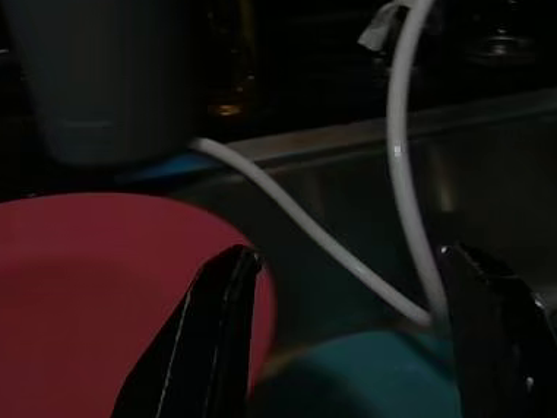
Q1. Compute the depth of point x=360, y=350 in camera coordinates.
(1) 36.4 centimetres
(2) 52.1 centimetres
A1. (2) 52.1 centimetres

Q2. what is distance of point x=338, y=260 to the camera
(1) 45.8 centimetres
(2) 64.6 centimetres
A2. (1) 45.8 centimetres

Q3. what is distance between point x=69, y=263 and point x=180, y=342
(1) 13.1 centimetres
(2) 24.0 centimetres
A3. (2) 24.0 centimetres

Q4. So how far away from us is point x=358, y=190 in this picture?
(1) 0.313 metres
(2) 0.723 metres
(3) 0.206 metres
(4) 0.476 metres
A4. (4) 0.476 metres

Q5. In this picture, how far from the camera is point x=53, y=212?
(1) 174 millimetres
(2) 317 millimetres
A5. (2) 317 millimetres

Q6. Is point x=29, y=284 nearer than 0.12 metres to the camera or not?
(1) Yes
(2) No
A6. (2) No

